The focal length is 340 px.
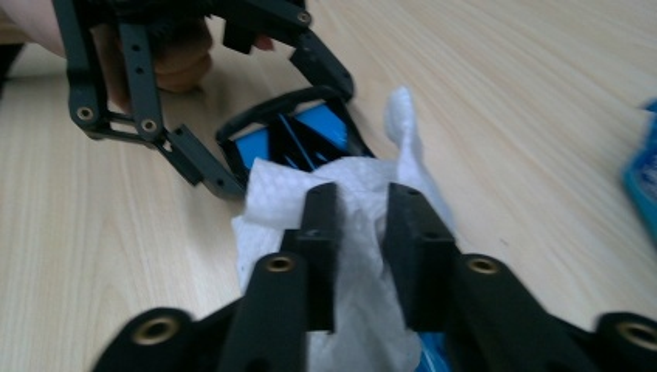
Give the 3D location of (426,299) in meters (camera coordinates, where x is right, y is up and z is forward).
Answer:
(0.021, -0.025, 0.073)

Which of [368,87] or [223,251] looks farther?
[368,87]

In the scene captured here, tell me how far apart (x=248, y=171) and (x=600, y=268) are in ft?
0.526

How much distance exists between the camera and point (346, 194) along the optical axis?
0.325ft

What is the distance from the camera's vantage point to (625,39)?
0.232m

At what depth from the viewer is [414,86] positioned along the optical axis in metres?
0.223

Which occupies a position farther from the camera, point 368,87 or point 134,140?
point 368,87

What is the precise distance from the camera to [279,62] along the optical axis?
0.829ft

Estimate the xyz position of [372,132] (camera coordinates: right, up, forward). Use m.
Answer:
(0.027, 0.032, 0.202)

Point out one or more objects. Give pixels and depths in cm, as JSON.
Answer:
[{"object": "wipe", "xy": [281, 192], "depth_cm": 10.3}]

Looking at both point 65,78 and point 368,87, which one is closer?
point 368,87

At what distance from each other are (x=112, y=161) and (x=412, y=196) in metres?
0.196

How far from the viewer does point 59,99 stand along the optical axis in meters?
0.250

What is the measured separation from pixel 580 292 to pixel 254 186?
0.456 ft

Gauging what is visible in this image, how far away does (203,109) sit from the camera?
229 millimetres

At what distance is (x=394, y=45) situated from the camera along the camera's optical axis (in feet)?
0.828

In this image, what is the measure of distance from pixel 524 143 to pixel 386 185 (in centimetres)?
12.3

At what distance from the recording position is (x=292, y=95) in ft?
0.572
